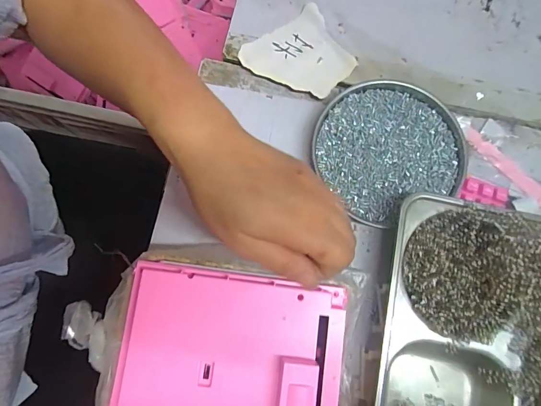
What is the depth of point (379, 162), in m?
0.317
